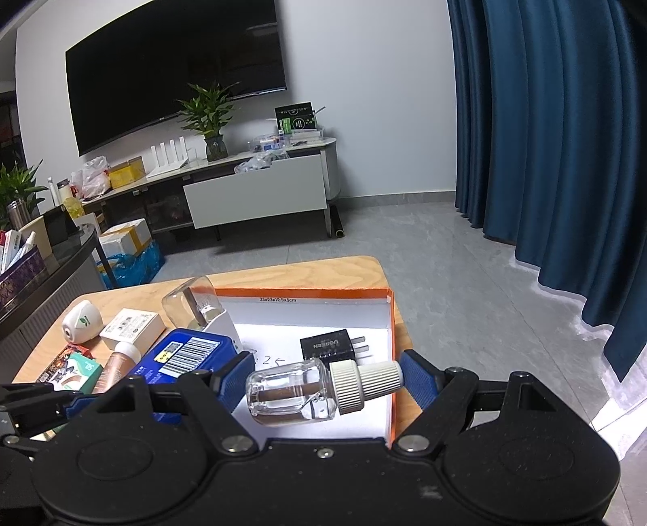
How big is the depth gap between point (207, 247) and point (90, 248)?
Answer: 0.92 m.
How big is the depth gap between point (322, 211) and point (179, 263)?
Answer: 0.30 m.
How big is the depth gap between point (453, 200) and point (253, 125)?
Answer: 0.23 m.
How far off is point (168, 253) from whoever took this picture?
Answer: 1.54 m.
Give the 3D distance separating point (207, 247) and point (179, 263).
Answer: 0.18 m.
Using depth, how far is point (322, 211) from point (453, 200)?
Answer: 0.81 m.
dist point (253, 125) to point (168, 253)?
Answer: 0.86 m.
